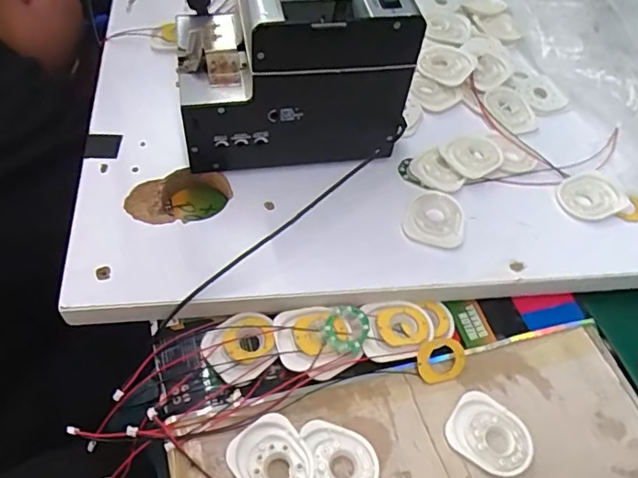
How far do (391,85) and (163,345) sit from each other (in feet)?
0.882

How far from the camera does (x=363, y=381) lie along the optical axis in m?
0.401

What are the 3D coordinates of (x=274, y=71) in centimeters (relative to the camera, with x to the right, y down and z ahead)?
(-3.3, -12.3, 38.8)

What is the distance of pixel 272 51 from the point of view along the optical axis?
0.374 meters

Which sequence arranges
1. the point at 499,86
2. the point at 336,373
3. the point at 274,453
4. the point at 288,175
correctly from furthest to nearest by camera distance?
the point at 499,86 → the point at 288,175 → the point at 336,373 → the point at 274,453

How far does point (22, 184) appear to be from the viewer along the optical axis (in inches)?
19.49

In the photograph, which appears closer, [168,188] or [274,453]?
[274,453]

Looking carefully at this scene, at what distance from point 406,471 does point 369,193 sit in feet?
0.751

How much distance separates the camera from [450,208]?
463 mm

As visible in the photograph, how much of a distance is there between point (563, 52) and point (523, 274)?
282 millimetres

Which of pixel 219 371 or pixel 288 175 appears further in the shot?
pixel 288 175

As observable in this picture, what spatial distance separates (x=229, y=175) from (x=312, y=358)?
7.12 inches

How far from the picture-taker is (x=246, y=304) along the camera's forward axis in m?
0.405

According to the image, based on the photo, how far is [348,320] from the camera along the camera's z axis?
1.335 ft

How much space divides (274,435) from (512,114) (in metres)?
0.386

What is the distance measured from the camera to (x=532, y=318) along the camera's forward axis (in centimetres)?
44.0

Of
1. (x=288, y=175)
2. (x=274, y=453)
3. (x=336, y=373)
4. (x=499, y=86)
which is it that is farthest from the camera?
(x=499, y=86)

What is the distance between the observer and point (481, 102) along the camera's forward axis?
0.549m

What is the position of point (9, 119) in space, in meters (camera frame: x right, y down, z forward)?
(-0.305, -0.118, 0.508)

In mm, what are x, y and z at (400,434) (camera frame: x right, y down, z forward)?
(58, 140, 384)

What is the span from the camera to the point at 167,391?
14.98 inches

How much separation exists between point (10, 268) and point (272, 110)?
31.8 cm

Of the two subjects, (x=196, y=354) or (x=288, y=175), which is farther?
(x=288, y=175)
